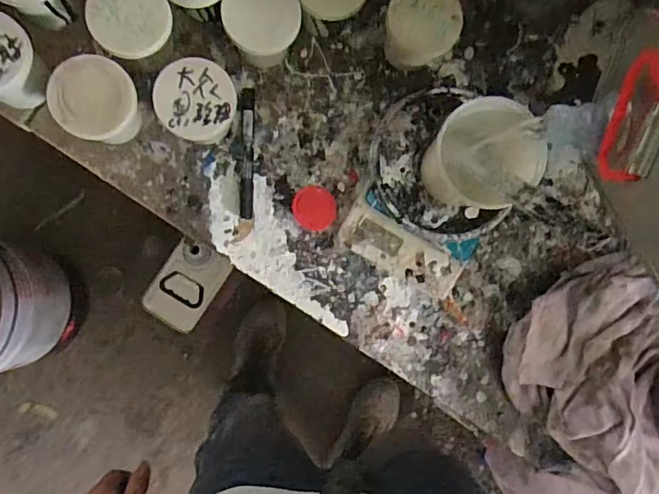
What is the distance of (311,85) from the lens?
0.55 metres

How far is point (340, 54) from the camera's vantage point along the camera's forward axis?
55.3 centimetres

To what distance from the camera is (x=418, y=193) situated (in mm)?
519

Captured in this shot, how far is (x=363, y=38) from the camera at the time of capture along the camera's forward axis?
1.824ft

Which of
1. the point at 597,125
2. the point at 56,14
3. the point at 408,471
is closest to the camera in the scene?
the point at 597,125

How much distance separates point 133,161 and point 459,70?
361 mm

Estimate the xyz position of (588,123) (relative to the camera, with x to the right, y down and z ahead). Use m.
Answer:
(0.177, -0.085, 0.352)

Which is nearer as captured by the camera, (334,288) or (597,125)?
(597,125)

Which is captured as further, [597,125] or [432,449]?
[432,449]

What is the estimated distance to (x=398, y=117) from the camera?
0.52 metres

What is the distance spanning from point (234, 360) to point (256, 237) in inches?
29.28

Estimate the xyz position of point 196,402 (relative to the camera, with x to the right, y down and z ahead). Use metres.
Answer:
(-0.311, 0.362, 1.200)

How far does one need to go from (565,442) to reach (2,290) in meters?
0.87

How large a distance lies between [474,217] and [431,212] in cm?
4.6

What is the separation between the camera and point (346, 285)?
548 millimetres

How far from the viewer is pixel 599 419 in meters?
0.49

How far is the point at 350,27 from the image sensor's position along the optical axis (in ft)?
1.82

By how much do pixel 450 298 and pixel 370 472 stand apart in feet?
2.52

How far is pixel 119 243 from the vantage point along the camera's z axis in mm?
1214

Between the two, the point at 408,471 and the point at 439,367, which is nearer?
the point at 439,367

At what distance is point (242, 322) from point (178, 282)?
0.954ft

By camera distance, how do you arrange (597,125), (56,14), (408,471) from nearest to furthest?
(597,125), (56,14), (408,471)

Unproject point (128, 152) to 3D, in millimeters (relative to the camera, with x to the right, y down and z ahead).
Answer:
(-206, -97, 527)
